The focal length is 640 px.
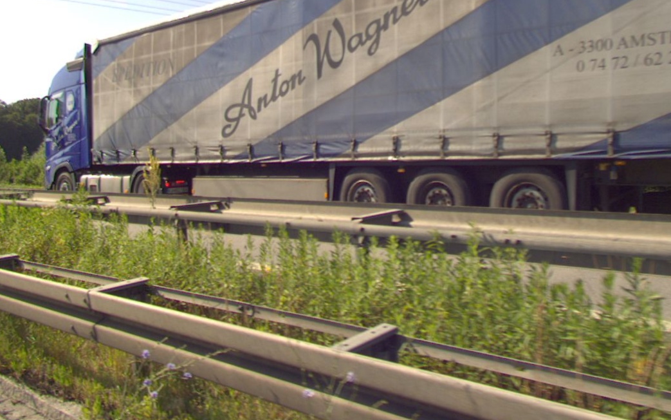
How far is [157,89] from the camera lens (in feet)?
42.2

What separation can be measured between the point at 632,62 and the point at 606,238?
14.2ft

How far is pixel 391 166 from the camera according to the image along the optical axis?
9.85 metres

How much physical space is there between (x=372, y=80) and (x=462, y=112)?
5.37ft

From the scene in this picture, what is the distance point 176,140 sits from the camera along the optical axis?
12.4 m

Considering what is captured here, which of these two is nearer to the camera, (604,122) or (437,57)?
(604,122)

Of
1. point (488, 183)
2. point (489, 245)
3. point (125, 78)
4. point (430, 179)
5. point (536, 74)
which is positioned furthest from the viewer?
point (125, 78)

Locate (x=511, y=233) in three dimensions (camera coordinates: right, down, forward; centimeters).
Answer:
(102, 13, 374)

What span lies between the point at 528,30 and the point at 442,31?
1227mm

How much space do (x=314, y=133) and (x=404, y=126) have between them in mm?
1700

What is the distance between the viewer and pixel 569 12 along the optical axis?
290 inches

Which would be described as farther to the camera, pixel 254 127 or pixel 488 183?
pixel 254 127

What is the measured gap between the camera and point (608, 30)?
707 cm

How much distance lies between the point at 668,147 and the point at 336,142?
4658 mm

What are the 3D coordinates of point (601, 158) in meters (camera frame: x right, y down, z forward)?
(3.01, -0.57, 7.24)

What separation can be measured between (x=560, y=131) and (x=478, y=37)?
1.65 m

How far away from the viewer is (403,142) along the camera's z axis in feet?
29.2

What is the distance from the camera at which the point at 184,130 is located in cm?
1223

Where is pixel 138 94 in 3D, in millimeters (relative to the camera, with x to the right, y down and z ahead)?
(-4368, -2494, 14071)

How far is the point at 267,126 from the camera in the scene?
35.3 feet

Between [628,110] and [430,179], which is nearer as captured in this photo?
[628,110]

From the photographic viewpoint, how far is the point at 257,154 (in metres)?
10.9

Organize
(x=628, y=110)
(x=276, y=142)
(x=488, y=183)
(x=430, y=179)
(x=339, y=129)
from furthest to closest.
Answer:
1. (x=276, y=142)
2. (x=339, y=129)
3. (x=430, y=179)
4. (x=488, y=183)
5. (x=628, y=110)
